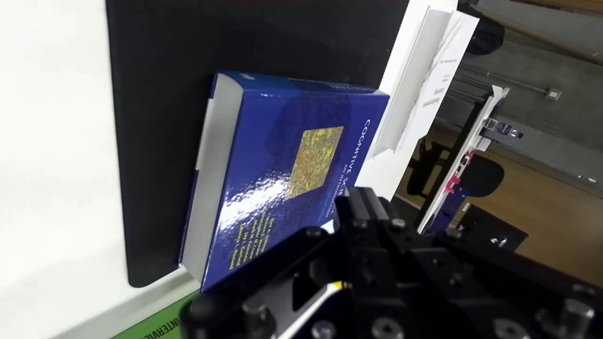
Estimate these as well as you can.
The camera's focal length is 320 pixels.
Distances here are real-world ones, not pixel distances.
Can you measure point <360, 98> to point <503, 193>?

Estimated: 362 cm.

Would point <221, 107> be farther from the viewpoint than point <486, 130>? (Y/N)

N

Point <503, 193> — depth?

It's 331 cm away.

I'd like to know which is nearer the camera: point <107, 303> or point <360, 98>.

Closer: point <107, 303>

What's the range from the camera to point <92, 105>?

About 18 cm.

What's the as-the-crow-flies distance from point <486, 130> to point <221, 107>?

I get 222 cm.

